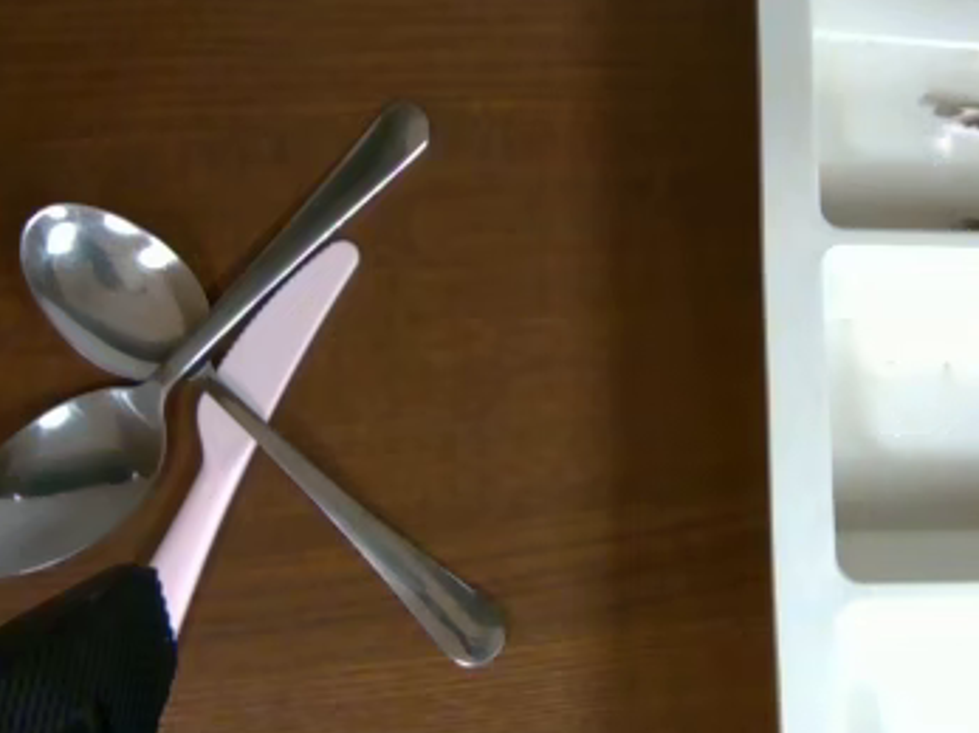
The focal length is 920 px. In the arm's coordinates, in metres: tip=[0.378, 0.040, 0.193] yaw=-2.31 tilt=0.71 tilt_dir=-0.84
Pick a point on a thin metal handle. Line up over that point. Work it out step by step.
Thin metal handle: at (452, 610)
Where the gripper would land: (545, 549)
Gap right in the image ≈ -0.028 m
Gap up in the image ≈ -0.018 m
Image right, in the arm's axes = (cos(yaw), sin(yaw)) = (cos(-2.31), sin(-2.31)) = (-0.674, -0.739)
Image up, in the arm's axes = (-sin(yaw), cos(yaw)) = (0.739, -0.674)
Move = gap right · image right + gap up · image up = -0.028 · (-0.674, -0.739) + (-0.018) · (0.739, -0.674) = (0.006, 0.033) m
New position = tip + move = (0.378, 0.040) + (0.006, 0.033) = (0.384, 0.073) m
Distance to move = √(0.006² + 0.033²) = 0.034 m
Lined up to begin with (within 0.02 m)? 0.034 ≥ 0.02, so no
